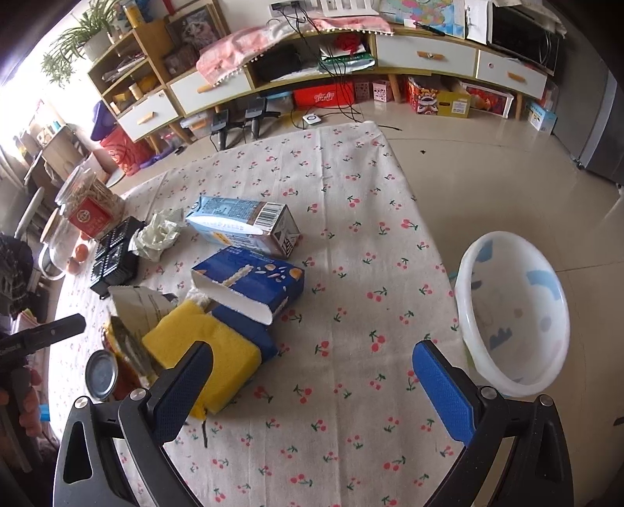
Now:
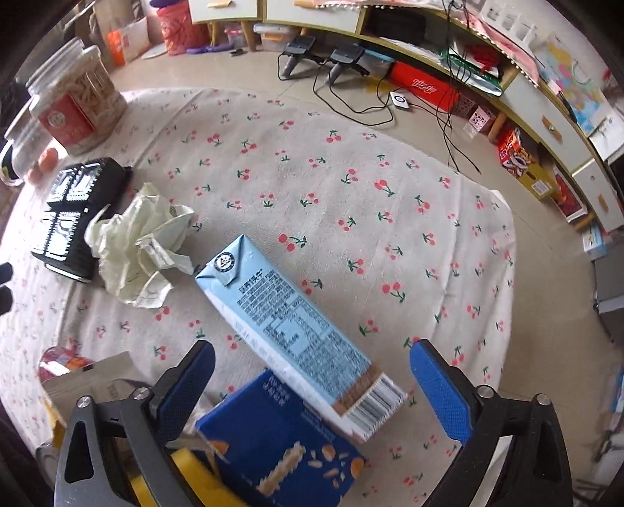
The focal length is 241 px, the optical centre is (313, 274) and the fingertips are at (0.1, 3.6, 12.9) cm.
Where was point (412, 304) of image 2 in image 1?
[304, 192]
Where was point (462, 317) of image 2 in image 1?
[344, 183]
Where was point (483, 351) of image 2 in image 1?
[380, 193]
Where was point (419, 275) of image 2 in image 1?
[302, 179]
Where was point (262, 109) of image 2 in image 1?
[202, 163]
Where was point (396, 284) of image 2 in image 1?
[290, 189]
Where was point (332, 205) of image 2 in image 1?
[248, 180]
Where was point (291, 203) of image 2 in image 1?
[228, 190]
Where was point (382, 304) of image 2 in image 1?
[286, 200]
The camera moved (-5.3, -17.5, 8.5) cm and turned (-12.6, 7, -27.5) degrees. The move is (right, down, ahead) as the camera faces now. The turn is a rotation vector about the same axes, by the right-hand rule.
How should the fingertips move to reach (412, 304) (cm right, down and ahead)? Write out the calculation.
In image 1: (304, 192)
Lens distortion: small
Without the rotation = (304, 192) rotated by (12.6, -7, 27.5) degrees = (330, 127)
Disparity in y = 127 - 304 = -177 px
Pixels from centre = 127 - 274 = -147 px
Depth = (focal length * move down - pixels from centre * move ahead) / disparity = (241 * (-17.5) - (-147) * 8.5) / (-177) = (-4217.5 - (-1249.5)) / (-177) = -2968 / (-177) = 16.8 cm
Right of the camera ≈ 7.3 cm
Down from the camera ≈ 2.2 cm
Offset = (right, down, depth) - fingertips = (7.3, 2.2, 16.8) - (0.1, 3.6, 12.9) = (7.2, -1.4, 3.9) cm
Between the fingers? no
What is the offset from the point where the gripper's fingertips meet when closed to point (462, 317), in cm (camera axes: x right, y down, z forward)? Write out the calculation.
In image 1: (344, 183)
Lens distortion: too large to triangulate
Depth ≈ 16.3 cm
Right of the camera ≈ 11.9 cm
Down from the camera ≈ 3.4 cm
Offset = (right, down, depth) - fingertips = (11.9, 3.4, 16.3) - (0.1, 3.6, 12.9) = (11.8, -0.2, 3.4) cm
Between the fingers? no
